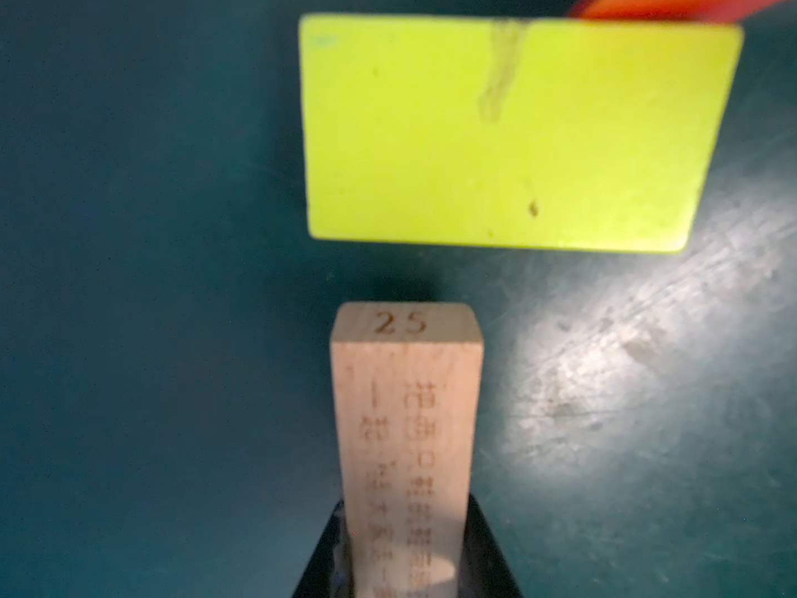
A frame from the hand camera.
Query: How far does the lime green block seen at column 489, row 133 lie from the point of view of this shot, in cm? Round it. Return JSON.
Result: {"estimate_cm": 5}
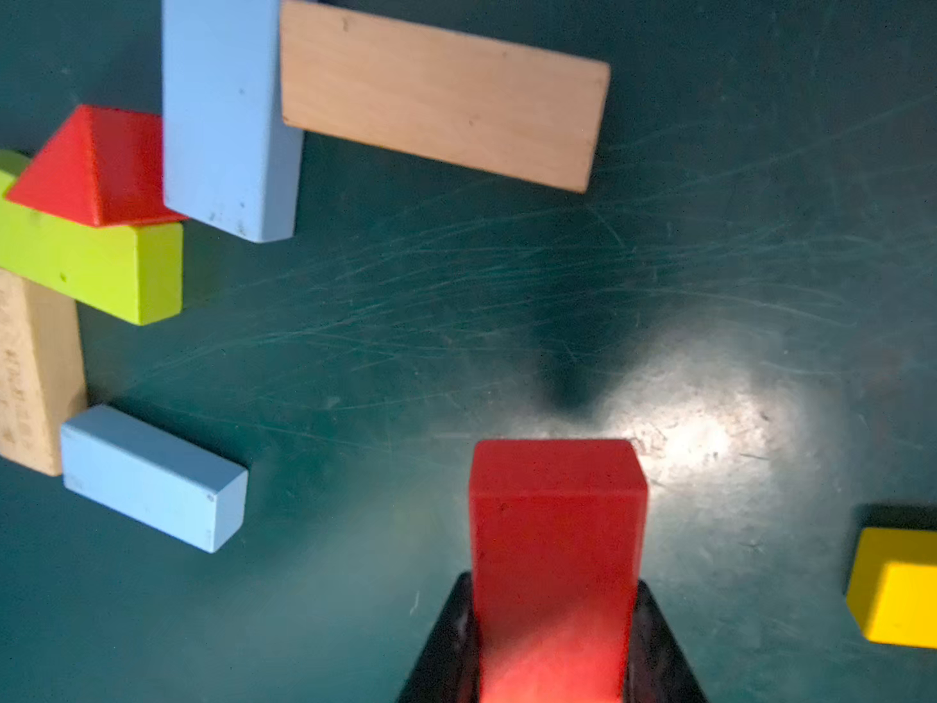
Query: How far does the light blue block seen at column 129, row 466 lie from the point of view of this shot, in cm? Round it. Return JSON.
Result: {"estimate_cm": 15}
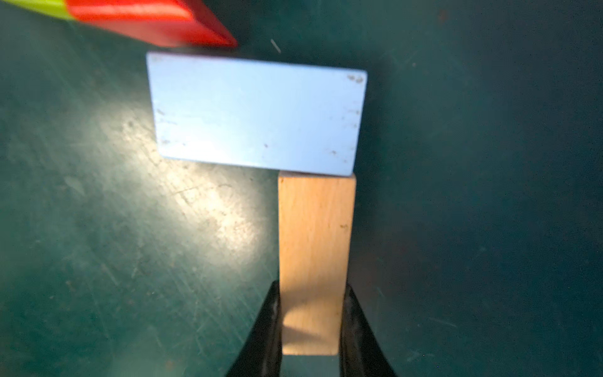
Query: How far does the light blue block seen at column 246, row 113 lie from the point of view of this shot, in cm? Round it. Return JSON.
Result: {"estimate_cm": 6}
